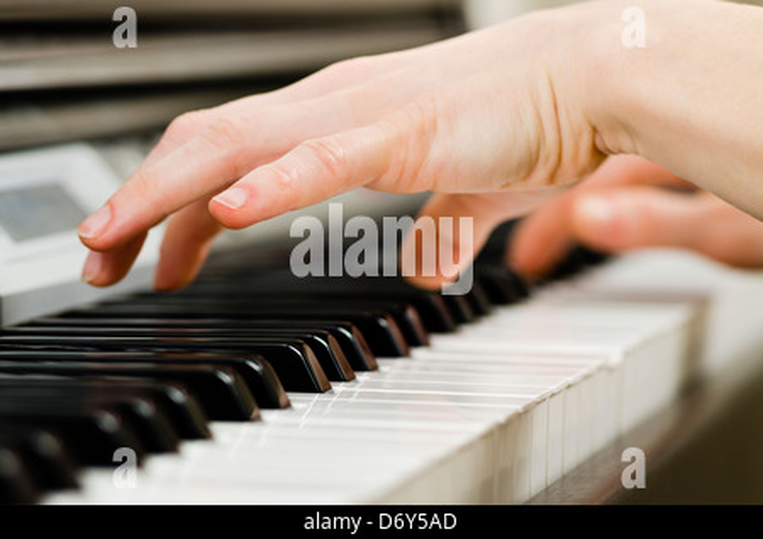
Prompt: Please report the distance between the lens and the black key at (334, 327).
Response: approx. 43.5 cm

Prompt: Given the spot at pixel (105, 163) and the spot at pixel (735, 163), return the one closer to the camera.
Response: the spot at pixel (735, 163)

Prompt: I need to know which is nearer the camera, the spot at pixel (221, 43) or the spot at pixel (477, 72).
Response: the spot at pixel (477, 72)

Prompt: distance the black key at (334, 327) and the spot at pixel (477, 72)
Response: approx. 8.0 cm

